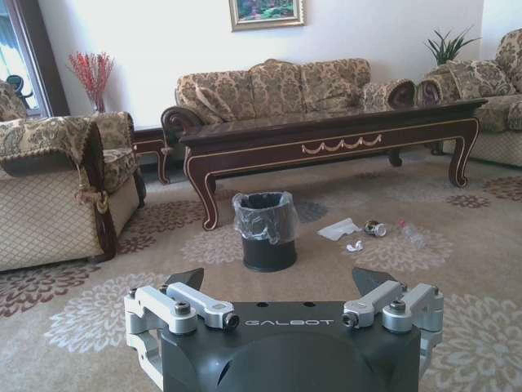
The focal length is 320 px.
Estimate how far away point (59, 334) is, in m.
1.036
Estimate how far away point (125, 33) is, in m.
3.245
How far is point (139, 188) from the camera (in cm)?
227.4
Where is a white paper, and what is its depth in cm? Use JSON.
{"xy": [334, 232], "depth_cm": 152.7}
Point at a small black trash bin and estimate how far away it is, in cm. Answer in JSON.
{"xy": [265, 220], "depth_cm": 120.7}
